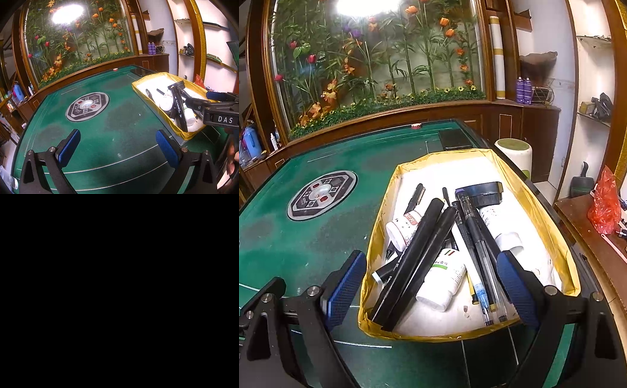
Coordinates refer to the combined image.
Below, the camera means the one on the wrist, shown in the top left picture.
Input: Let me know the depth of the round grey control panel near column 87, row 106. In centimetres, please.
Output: 34.7 cm.
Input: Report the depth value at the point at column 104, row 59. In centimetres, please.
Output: 130.6 cm.
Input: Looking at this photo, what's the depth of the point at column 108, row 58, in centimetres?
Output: 132.1 cm.
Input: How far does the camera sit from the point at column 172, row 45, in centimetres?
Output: 114.9 cm.
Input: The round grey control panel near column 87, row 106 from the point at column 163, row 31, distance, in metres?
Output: 1.802 m.
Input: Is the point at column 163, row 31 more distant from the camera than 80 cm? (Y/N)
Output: Y.
